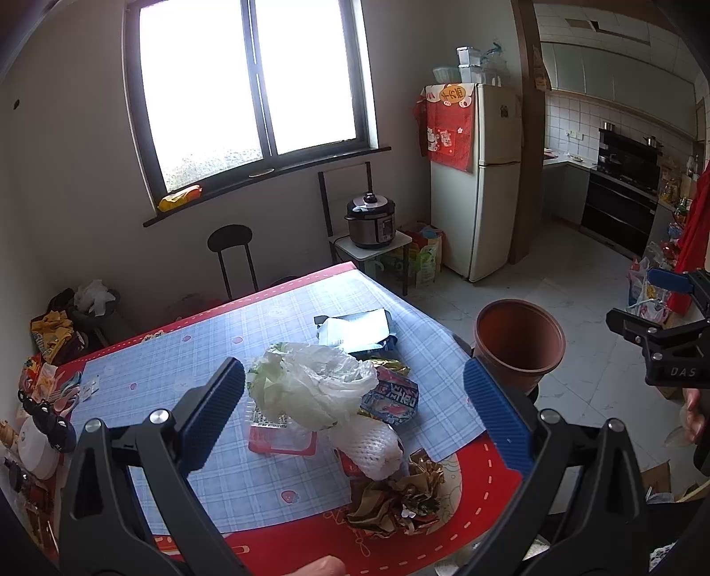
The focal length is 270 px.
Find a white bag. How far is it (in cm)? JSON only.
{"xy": [311, 381], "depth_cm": 33.8}
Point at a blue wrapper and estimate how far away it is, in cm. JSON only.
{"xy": [393, 399], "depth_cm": 44.3}
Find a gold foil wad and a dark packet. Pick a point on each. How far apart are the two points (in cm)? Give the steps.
Gold foil wad: at (400, 492), depth ≈ 31.2 cm
Dark packet: at (355, 329), depth ≈ 57.6 cm
Difference across the image ≈ 22.0 cm
Depth difference = 57.6 - 31.2 = 26.4 cm
Straight-line distance = √(difference across the image² + depth difference²) = √(22.0² + 26.4²) = 34.4 cm
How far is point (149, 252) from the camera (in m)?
1.16
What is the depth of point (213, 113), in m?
1.15
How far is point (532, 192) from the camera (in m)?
1.72
